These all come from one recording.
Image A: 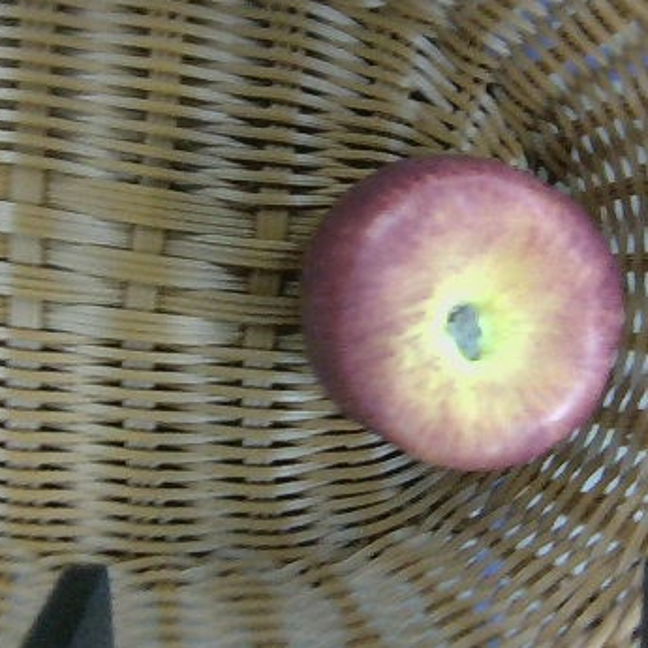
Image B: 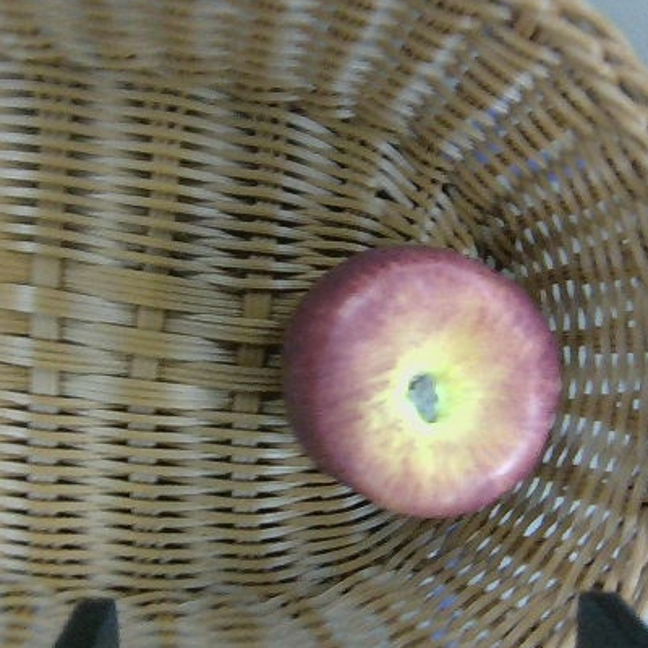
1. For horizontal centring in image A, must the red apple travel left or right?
left
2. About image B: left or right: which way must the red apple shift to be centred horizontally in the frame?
left
